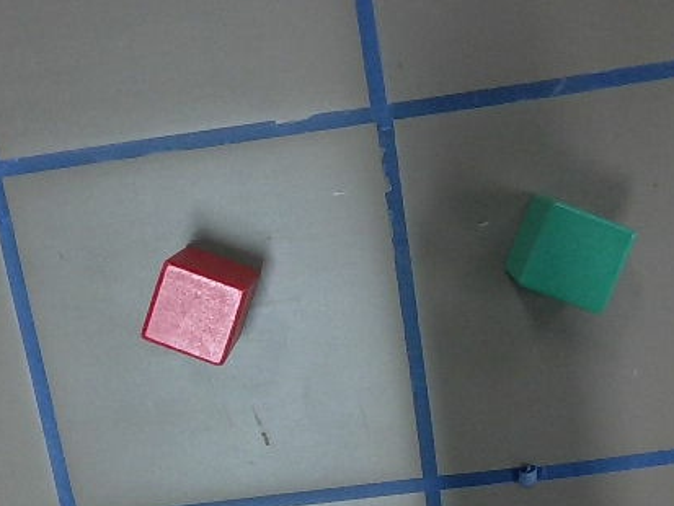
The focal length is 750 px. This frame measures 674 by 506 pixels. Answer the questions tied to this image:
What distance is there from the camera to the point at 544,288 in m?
0.41

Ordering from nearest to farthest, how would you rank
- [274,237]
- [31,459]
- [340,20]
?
[340,20] → [274,237] → [31,459]

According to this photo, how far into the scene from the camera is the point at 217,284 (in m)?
0.40

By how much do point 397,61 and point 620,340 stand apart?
21.2cm

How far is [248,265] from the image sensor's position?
1.478 ft

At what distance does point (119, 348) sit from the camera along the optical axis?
464 millimetres

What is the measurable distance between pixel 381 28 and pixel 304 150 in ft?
0.26

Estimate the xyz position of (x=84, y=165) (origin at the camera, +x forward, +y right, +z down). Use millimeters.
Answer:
(441, -147, -51)

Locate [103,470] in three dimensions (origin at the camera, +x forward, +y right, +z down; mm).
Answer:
(482, -150, 140)

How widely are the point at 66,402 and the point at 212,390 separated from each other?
9.4 centimetres

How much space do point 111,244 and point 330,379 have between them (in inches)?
6.11

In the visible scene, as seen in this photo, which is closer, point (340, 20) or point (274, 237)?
point (340, 20)

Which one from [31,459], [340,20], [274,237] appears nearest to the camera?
[340,20]

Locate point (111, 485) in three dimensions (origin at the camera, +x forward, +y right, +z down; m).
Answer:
(0.484, -0.145, 0.150)

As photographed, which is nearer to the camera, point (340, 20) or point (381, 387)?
point (340, 20)

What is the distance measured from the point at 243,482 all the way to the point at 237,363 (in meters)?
0.08

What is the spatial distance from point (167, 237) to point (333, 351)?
0.12m

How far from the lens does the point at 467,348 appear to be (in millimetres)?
457

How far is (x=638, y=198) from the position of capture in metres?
0.43

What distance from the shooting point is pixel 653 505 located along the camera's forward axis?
0.47 meters

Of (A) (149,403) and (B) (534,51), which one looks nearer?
(B) (534,51)

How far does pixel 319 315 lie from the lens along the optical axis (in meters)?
0.46

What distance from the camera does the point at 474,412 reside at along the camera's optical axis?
466 millimetres
